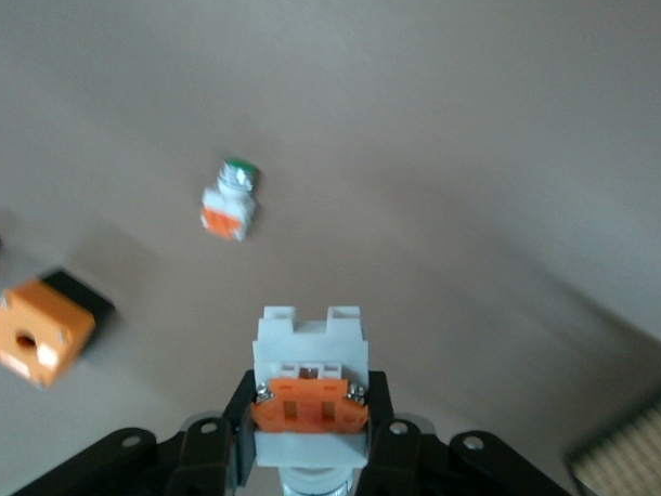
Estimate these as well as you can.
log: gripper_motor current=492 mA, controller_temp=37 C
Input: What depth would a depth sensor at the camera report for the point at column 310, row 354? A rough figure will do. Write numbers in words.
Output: Five inches.
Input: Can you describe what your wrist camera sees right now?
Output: My black gripper fingers are holding a white and orange part with metal screws, above a plain grey surface. A similar white and orange part with a silver collar and a green top lies farther away. There is an orange block with a round hole and a black side at the left, and part of a beige, grid-patterned object with a dark edge at the lower right.
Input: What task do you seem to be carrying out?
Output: I seem to be picking up or moving a small white and orange part with my gripper.
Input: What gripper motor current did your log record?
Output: The log recorded a gripper motor current of 492 mA.
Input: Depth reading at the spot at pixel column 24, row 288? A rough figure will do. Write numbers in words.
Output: Fifteen inches.
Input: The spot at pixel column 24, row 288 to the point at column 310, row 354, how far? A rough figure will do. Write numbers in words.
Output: Fifteen inches.
